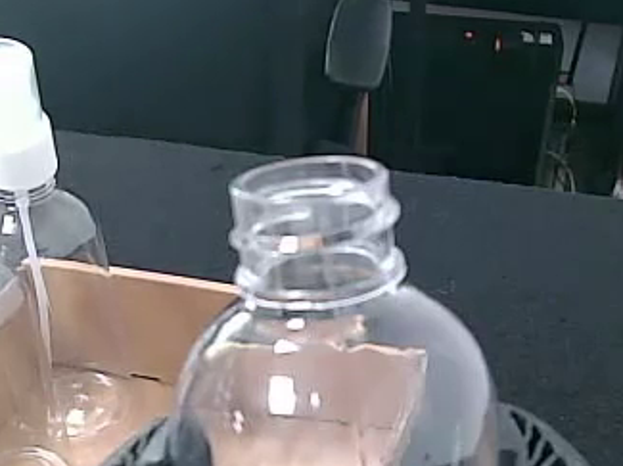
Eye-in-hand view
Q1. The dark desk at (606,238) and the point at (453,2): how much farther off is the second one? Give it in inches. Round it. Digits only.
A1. 50

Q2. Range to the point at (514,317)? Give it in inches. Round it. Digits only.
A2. 15

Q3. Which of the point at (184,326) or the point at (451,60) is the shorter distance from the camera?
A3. point at (184,326)

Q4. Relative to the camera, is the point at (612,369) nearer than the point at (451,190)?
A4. Yes.

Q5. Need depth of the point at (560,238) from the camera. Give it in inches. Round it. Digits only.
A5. 17

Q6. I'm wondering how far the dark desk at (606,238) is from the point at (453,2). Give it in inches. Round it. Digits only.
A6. 53

